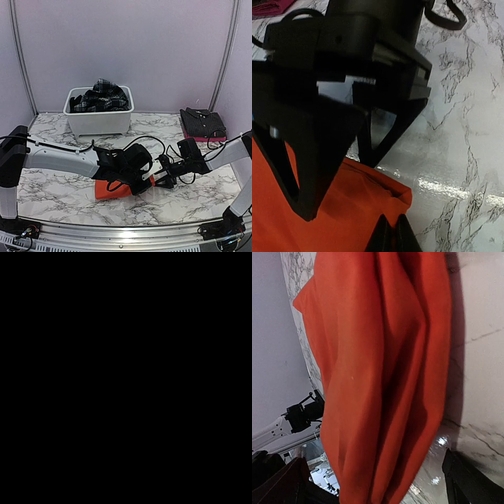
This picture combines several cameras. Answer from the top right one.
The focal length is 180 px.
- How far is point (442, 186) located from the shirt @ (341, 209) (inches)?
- 3.9 in
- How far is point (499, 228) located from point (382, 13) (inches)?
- 8.0 in
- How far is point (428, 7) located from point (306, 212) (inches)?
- 5.1 in
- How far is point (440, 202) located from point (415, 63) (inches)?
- 5.0 in
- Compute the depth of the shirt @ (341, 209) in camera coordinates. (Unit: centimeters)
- 15.1 cm
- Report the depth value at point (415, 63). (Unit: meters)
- 0.086 m
